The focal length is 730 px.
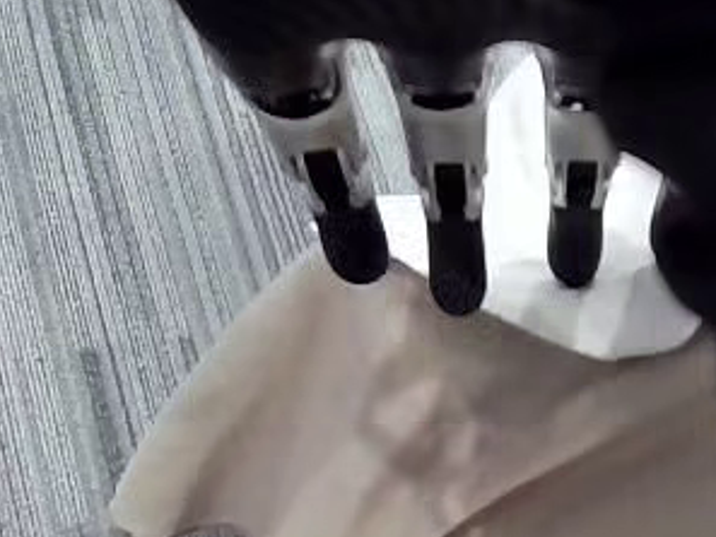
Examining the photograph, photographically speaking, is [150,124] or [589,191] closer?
[589,191]

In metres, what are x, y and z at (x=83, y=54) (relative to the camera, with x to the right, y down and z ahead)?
(-0.231, -0.180, 0.761)

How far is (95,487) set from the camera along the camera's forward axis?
0.589 m

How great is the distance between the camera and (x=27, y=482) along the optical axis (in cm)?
58.2

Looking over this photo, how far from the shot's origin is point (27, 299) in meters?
0.645

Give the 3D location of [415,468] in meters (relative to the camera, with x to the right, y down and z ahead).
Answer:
(0.022, 0.078, 0.281)

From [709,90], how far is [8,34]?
783mm

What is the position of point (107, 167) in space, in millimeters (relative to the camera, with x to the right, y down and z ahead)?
(-205, -79, 713)

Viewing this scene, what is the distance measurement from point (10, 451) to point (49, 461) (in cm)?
2.6

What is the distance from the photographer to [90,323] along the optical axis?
2.116 ft

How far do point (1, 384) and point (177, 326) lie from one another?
0.130m

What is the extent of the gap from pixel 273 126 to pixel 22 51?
680mm

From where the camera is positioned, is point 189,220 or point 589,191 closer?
point 589,191

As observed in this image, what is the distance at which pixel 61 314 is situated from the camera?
0.645m

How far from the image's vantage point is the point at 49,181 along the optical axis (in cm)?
69.4

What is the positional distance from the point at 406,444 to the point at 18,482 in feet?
1.332

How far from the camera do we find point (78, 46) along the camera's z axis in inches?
30.01

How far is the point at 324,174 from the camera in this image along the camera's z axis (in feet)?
0.510

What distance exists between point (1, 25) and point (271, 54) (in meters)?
0.737

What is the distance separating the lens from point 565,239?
0.163m
